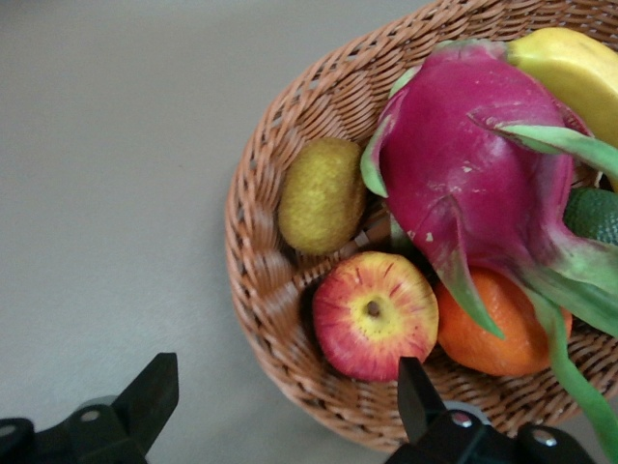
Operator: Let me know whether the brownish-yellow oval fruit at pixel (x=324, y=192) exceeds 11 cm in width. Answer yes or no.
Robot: No
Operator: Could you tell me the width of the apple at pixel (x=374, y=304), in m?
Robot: It measures about 0.065 m.
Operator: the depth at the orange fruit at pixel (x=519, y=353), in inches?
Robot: Close to 7.5 in.
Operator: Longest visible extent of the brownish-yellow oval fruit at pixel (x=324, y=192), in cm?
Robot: Looks like 6.6 cm.
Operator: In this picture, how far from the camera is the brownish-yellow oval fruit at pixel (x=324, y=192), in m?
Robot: Maybe 0.200 m.
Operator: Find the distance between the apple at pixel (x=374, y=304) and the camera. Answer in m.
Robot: About 0.196 m.
